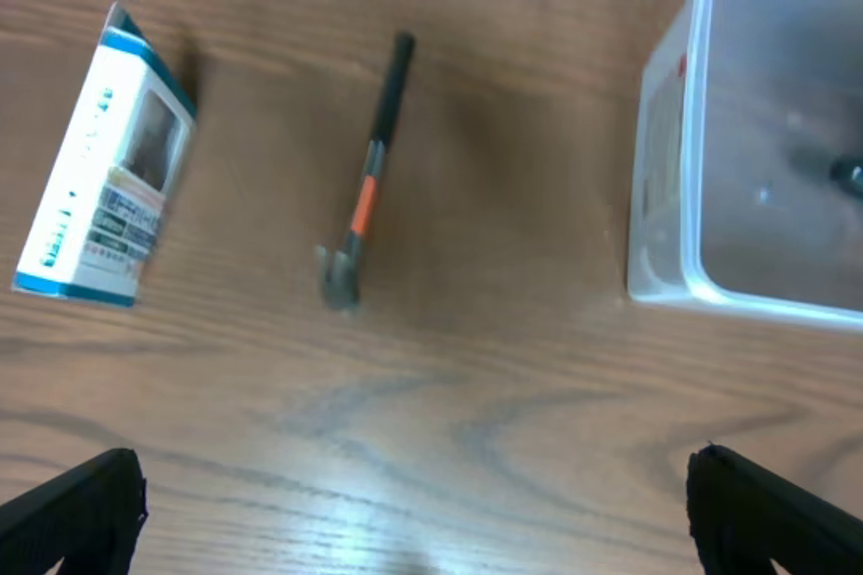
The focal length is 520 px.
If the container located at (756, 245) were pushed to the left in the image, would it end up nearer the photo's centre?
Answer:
yes
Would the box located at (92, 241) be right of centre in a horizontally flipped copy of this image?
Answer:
yes
